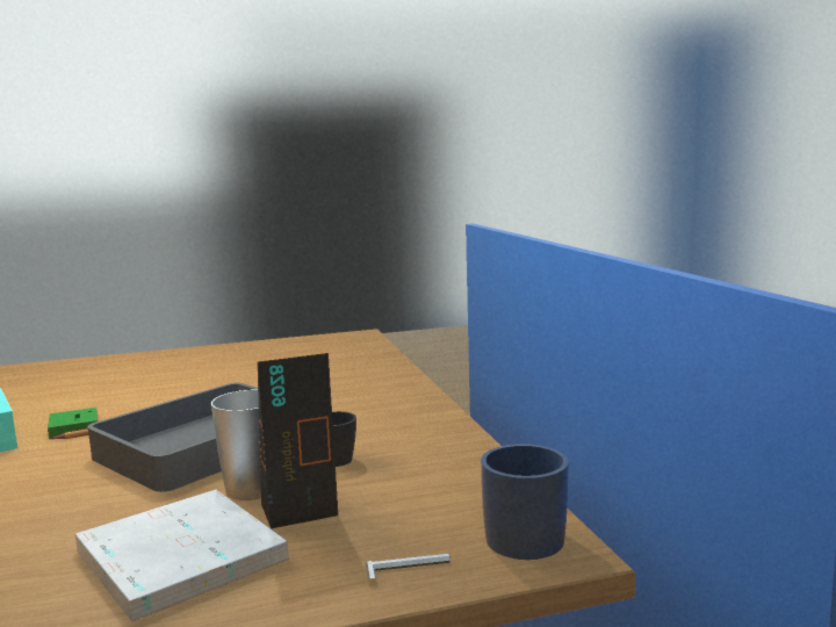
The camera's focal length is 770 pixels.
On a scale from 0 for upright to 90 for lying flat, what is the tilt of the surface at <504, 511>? Roughly 2°
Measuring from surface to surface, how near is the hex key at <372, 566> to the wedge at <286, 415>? Roughly 4.7 inches
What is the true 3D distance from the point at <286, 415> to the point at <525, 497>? Roughly 10.4 inches
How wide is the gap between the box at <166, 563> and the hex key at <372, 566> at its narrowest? Roughly 3.2 inches
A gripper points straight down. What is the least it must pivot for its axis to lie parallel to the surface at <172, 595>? Roughly 0°
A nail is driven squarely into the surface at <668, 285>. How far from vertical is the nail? Roughly 90°
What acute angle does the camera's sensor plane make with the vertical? Roughly 12°
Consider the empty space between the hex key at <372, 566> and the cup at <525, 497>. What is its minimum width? Roughly 1.8 inches
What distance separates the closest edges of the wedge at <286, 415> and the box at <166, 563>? Roughly 0.7 inches
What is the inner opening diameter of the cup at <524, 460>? Roughly 3.0 inches
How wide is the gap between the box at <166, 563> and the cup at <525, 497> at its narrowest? Roughly 7.8 inches
